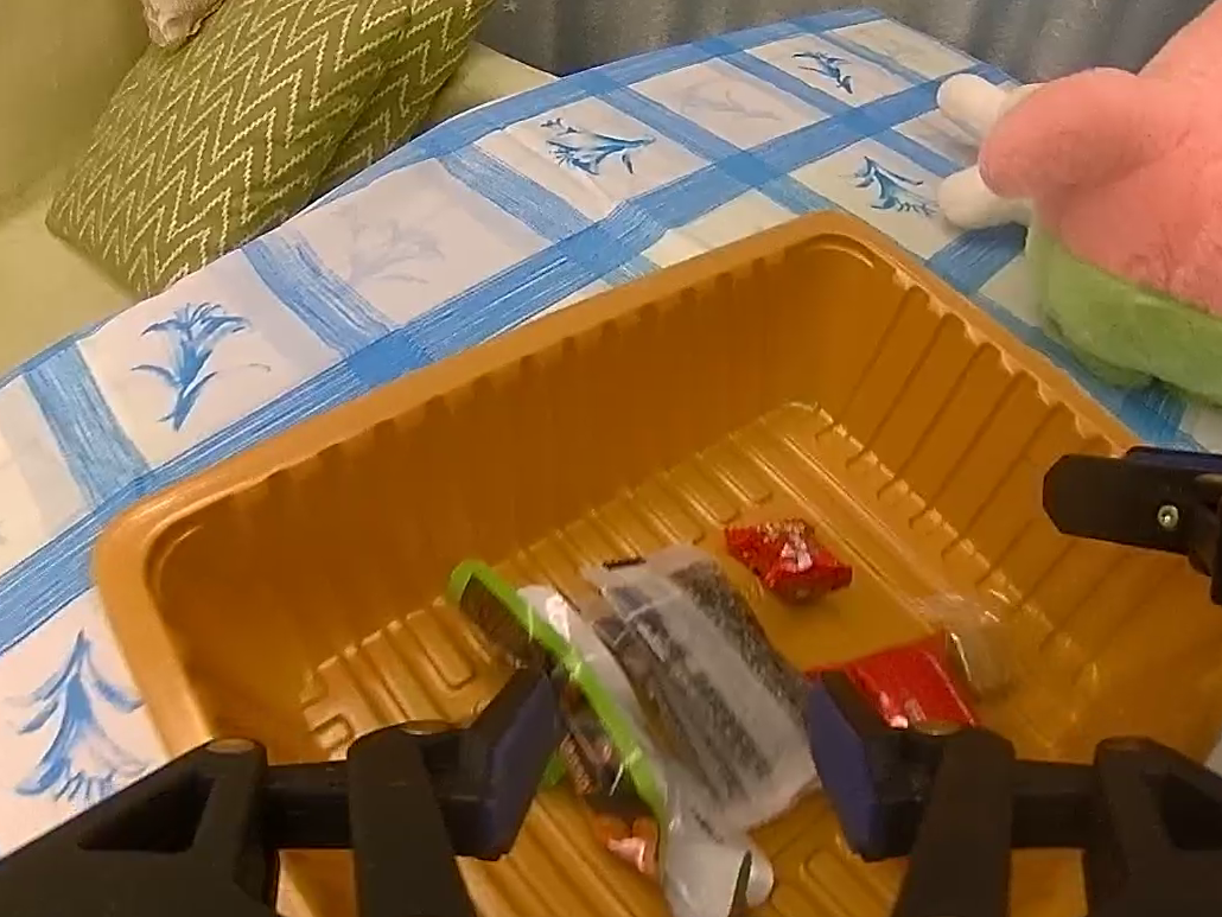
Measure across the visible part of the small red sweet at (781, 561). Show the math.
True size ≈ 2.4 cm
Edges: (760, 583), (813, 530)
Size in the image = √((813 - 760)² + (583 - 530)²) = 75 px
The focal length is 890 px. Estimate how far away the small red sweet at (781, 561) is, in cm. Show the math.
Distance = focal length × true size / size in the image = 890 × 2.4 / 75 = 28.5 cm
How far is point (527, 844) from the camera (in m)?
0.215
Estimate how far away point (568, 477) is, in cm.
27.4
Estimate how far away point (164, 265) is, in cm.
71.2
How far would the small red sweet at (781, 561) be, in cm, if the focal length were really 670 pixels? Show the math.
Distance = focal length × true size / size in the image = 670 × 2.4 / 75 = 21.4 cm
